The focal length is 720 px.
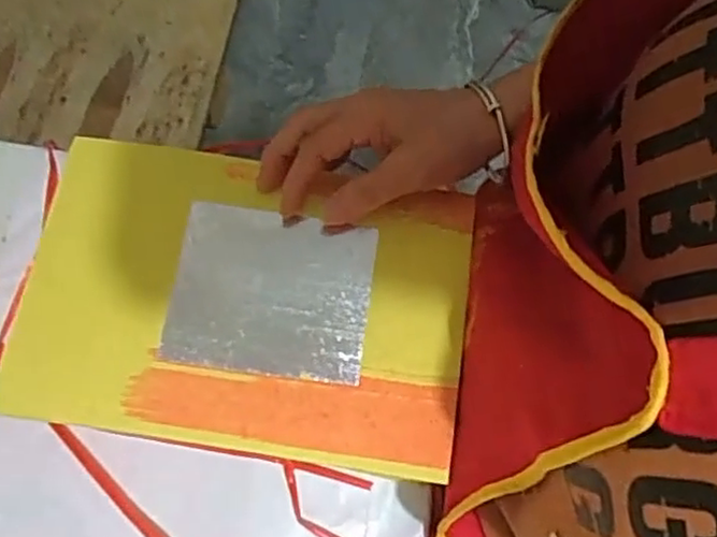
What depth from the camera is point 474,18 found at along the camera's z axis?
1.572 meters

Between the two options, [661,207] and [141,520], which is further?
[141,520]

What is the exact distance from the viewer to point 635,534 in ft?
0.648

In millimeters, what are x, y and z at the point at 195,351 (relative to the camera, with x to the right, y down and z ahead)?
(-84, 43, 375)

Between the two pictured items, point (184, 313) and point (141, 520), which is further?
point (141, 520)

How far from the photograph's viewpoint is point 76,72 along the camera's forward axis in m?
1.404

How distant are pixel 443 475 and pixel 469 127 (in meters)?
0.175

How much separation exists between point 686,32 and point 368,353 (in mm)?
218

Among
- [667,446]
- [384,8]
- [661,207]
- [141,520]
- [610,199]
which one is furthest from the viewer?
[384,8]

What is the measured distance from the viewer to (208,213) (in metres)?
0.398

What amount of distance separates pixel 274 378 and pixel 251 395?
0.048 feet

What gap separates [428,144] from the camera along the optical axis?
0.368 metres

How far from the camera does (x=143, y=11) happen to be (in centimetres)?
145.5

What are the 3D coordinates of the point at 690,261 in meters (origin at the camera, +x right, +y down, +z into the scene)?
(0.091, -0.002, 0.198)

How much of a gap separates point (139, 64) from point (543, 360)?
1.336m

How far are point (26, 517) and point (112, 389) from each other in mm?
137

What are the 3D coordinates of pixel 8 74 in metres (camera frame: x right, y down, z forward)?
(-0.676, -0.374, 1.386)

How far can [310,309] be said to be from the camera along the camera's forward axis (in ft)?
1.270

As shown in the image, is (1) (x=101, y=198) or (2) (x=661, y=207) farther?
(1) (x=101, y=198)

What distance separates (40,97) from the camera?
137.8 cm

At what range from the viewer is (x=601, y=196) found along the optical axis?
246mm

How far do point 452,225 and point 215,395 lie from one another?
15.5 cm

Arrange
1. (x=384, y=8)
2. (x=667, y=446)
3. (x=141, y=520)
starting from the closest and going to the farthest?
(x=667, y=446)
(x=141, y=520)
(x=384, y=8)
